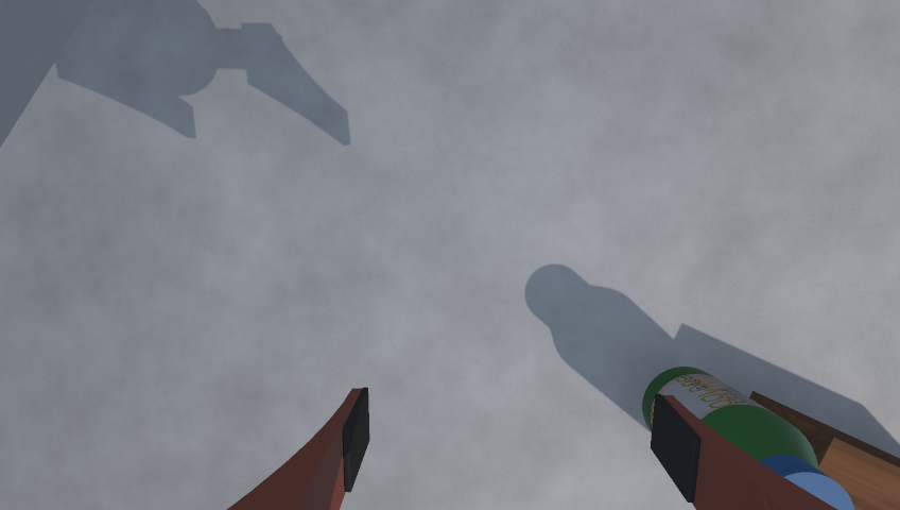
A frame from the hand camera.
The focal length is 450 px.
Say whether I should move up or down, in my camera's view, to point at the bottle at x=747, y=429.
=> Down, toward the bottle at x=747, y=429.
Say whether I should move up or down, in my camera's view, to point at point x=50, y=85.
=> Up, toward point x=50, y=85.
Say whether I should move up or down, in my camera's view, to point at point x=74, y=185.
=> Up, toward point x=74, y=185.
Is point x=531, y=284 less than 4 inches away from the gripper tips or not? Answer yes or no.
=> No.
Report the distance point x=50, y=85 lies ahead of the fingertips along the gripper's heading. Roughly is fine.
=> Point x=50, y=85 is 8 inches ahead.
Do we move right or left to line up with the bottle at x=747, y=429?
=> It's right for the bottle at x=747, y=429.
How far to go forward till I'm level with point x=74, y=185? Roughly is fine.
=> Estimated 7 inches.
